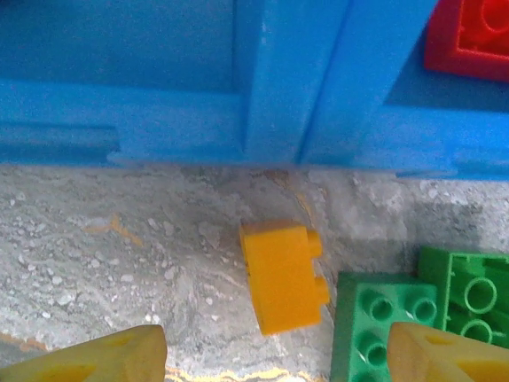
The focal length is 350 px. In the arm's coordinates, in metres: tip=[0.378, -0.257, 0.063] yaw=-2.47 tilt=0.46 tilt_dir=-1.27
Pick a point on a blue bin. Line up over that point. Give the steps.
Blue bin: pixel (275, 79)
Where the gripper would land: (266, 324)
Gap right in the picture: about -0.005 m (measured in the arm's xy plane; from this camera angle, the point appears right of the landing spot)
Gap up in the picture: about 0.060 m
Picture right, in the arm's axes = (cos(yaw), sin(yaw)) = (cos(-2.47), sin(-2.47)) = (-0.783, -0.622)
Picture up, in the arm's axes = (-sin(yaw), cos(yaw)) = (0.622, -0.783)
Move = gap right * picture right + gap up * picture up = -0.005 * (-0.783, -0.622) + 0.060 * (0.622, -0.783) = (0.041, -0.044) m
New position = tip + move = (0.378, -0.257) + (0.041, -0.044) = (0.419, -0.301) m
Length of the move = sqrt(0.041^2 + (-0.044)^2) = 0.060 m
Lined up before the move (within 0.02 m)? 0.060 >= 0.02, so no
